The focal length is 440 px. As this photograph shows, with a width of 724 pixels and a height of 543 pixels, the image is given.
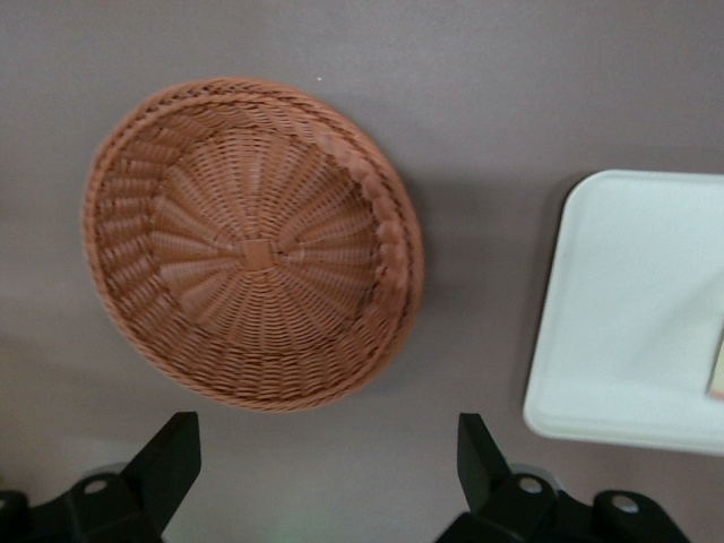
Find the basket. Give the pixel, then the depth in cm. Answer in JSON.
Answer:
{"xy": [250, 239], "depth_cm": 40.2}

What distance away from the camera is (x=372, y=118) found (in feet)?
1.199

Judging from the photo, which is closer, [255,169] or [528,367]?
[255,169]

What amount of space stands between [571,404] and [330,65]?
391 millimetres

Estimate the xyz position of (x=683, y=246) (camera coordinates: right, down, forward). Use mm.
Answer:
(272, -27, 372)

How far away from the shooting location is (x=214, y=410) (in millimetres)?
495

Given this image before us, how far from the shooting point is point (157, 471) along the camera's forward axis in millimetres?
118

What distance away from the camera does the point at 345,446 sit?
49.2 centimetres

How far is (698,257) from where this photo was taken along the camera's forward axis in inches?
14.74

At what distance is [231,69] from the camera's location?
36.4 centimetres

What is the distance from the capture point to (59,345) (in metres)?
0.487

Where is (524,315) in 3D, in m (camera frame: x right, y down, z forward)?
(0.150, 0.035, 0.412)

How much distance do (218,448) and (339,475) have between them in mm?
146

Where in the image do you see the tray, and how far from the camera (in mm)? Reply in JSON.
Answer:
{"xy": [635, 329], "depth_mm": 404}

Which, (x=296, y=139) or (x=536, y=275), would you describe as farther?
(x=536, y=275)

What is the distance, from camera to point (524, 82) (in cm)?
34.4

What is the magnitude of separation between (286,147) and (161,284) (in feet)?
0.611

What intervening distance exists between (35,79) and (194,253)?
0.201 m

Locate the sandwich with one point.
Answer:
(717, 368)
